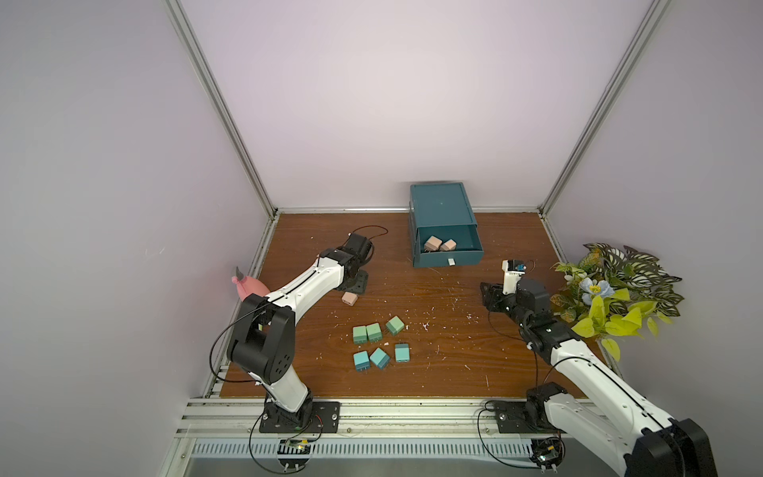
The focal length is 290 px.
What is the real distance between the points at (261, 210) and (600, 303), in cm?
122.1
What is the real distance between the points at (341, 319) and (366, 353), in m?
0.15
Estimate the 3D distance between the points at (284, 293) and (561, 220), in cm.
121.3
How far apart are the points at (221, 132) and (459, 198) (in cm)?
81.8
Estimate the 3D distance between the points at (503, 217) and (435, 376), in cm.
72.1
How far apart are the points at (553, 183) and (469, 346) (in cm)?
73.9
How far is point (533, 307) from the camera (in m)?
0.62
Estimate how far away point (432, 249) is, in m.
0.89
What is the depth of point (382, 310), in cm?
95.5
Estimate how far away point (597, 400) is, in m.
0.49
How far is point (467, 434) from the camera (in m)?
0.73
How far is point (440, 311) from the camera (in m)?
0.95
